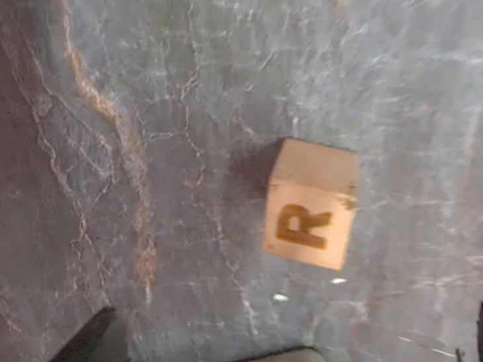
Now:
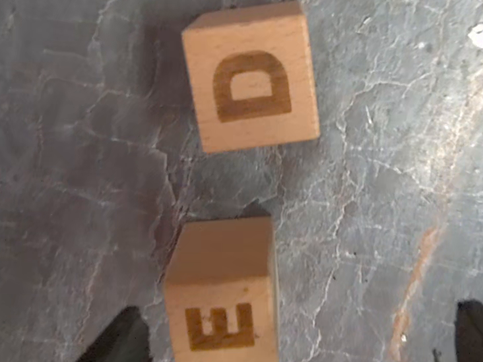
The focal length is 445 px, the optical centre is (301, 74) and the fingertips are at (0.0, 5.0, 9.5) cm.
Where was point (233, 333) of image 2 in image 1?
out of view
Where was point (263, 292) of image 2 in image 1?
out of view
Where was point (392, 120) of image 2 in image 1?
out of view
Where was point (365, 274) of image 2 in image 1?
out of view
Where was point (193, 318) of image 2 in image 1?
out of view
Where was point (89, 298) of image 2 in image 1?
[468, 155]
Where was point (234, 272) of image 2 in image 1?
out of view
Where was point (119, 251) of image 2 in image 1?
out of view
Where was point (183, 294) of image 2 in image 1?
out of view
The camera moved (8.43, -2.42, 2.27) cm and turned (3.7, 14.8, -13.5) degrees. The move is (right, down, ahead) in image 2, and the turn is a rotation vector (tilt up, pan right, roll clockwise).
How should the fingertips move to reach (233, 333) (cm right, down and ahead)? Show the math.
Match in image 1: out of view, so can't triangulate
Depth ≈ 12.7 cm
Right of the camera ≈ -2.0 cm
Down from the camera ≈ 6.9 cm
From the fingertips = (right, down, depth) - fingertips = (-2.0, 6.9, 12.7) - (0.0, 5.0, 9.5) = (-2.0, 1.9, 3.2) cm
If I closed now, would that point be between the fingertips? no
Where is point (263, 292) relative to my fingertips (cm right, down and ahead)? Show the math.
Match in image 1: out of view, so can't triangulate
Depth ≈ 12.4 cm
Right of the camera ≈ -1.1 cm
Down from the camera ≈ 5.7 cm
From the fingertips = (right, down, depth) - fingertips = (-1.1, 5.7, 12.4) - (0.0, 5.0, 9.5) = (-1.1, 0.7, 2.9) cm
If I closed now, would that point be between the fingertips? no
